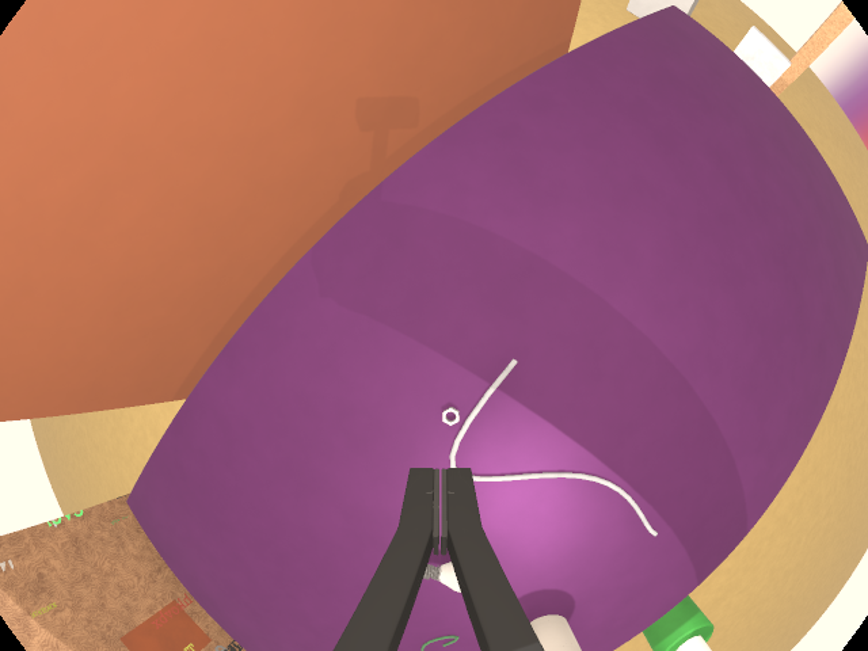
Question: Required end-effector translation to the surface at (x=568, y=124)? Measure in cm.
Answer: 13.1 cm to the right, 16.9 cm up, 25.6 cm forward

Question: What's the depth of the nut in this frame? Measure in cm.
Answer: Approximately 25.7 cm

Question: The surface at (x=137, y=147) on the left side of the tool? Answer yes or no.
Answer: Yes

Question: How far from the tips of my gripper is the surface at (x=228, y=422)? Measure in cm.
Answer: Approximately 28.5 cm

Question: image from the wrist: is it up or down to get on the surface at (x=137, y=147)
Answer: Up

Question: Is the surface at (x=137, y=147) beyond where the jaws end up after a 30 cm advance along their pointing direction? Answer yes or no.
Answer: No

